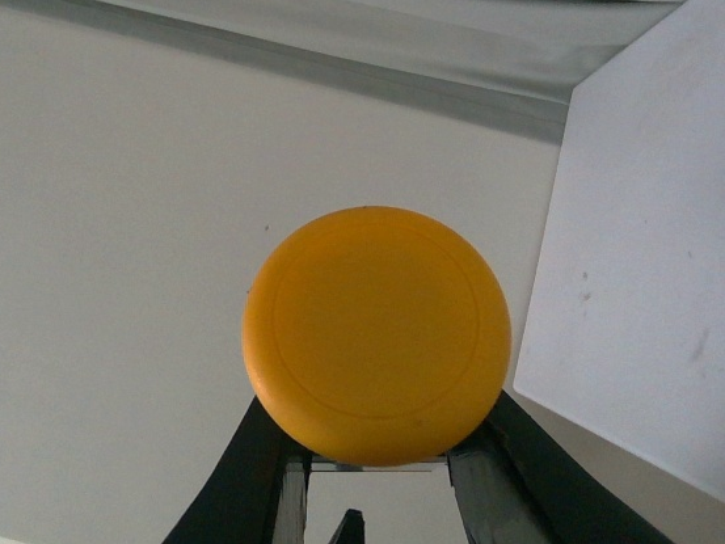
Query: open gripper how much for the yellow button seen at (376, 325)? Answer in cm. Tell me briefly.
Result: Width-wise, the yellow button seen at (376, 325) comes in at 3.5 centimetres.
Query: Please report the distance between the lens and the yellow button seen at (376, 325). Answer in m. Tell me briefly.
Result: The yellow button seen at (376, 325) sits 0.068 metres from the camera.
